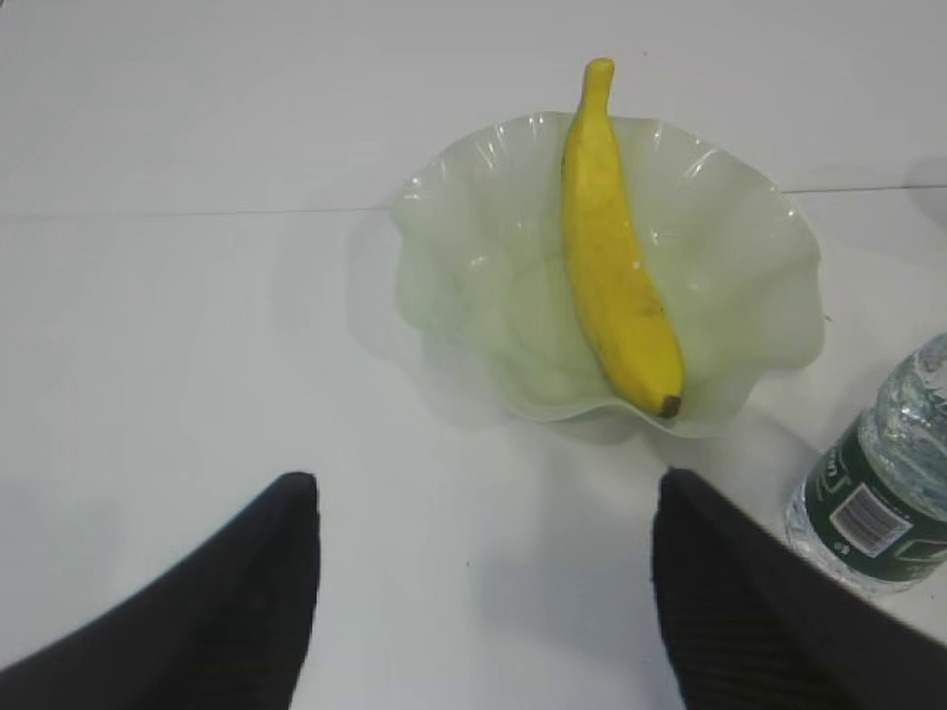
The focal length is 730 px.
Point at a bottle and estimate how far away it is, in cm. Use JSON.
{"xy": [888, 481], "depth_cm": 25.6}
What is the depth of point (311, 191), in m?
0.464
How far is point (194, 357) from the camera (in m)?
0.382
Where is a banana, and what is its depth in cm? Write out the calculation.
Location: (613, 266)
Opposite edges: (565, 255), (639, 238)
Apparent size = √((639 - 565)² + (255 - 238)²) = 76 px
Physical size ≈ 4.1 cm
Depth = focal length · physical size / apparent size = 730 · 4.1 / 76 = 39.4 cm
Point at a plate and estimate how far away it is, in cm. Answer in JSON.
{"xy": [740, 295], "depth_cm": 39.2}
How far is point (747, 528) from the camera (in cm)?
9.6
